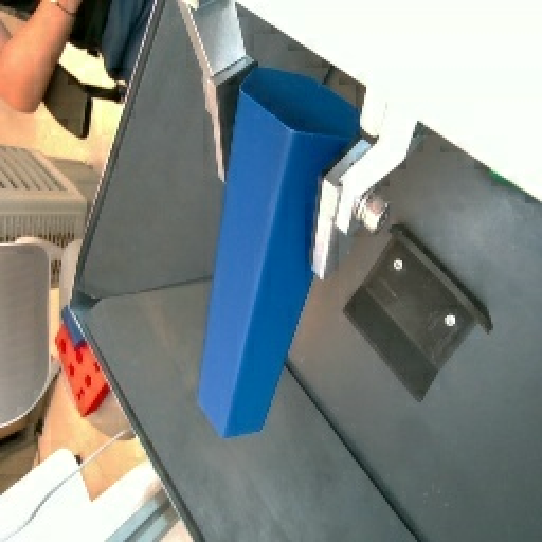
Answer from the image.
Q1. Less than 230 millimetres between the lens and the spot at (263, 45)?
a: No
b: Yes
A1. a

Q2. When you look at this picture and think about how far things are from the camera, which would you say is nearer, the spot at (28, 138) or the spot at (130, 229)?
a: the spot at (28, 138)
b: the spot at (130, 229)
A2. b

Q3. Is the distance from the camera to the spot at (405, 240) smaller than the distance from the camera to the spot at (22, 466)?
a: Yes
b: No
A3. a

